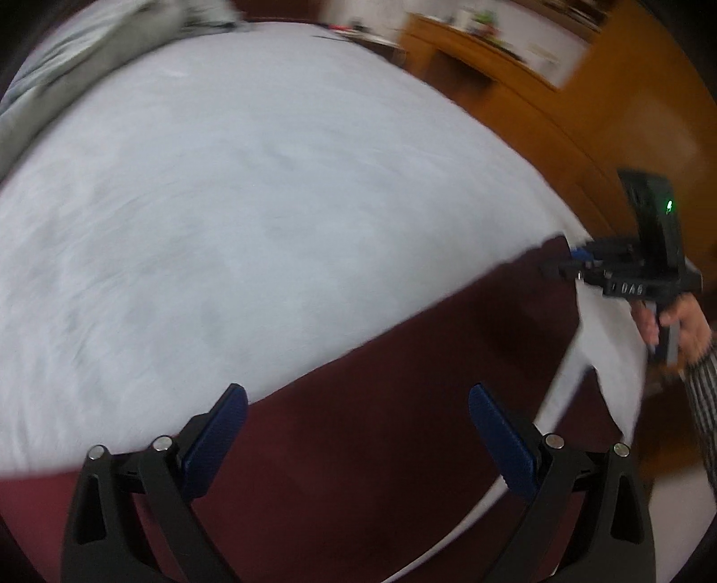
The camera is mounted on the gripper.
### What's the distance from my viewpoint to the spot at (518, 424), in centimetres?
about 7.8 centimetres

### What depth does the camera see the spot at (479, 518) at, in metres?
about 0.151 metres

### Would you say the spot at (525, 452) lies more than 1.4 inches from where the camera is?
yep

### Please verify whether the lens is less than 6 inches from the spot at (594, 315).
nope

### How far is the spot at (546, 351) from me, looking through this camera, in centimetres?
about 24.3 centimetres

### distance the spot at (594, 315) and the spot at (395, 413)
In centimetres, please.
about 37.8 centimetres

